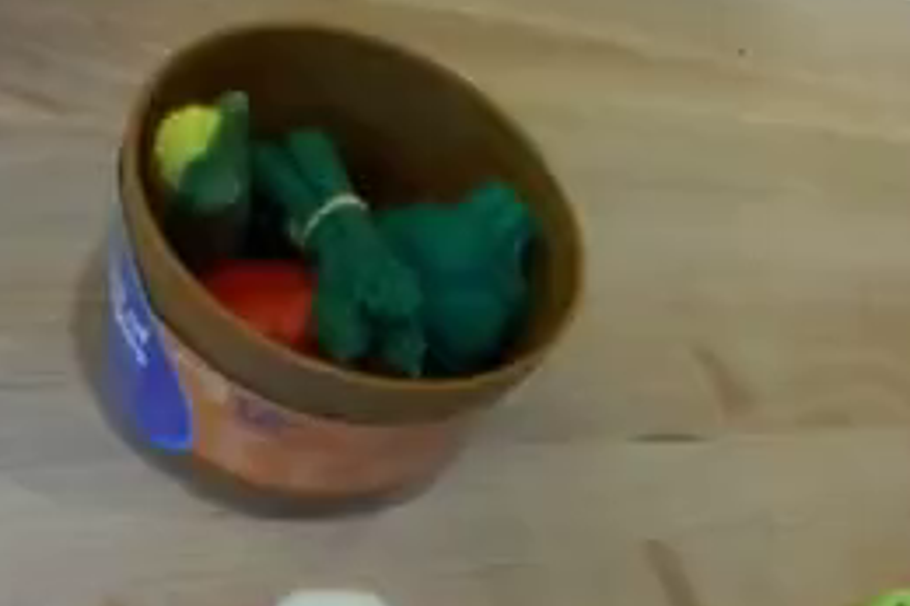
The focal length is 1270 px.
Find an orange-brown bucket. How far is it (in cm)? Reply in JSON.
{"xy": [313, 429], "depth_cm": 35.9}
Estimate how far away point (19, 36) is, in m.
0.462
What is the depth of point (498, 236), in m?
0.399
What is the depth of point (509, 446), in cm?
47.5
